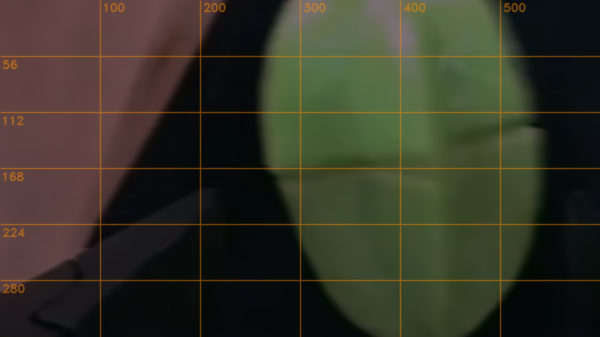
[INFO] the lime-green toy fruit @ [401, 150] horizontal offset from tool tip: 0.2 cm to the left
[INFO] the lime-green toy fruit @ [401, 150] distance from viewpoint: 9.5 cm
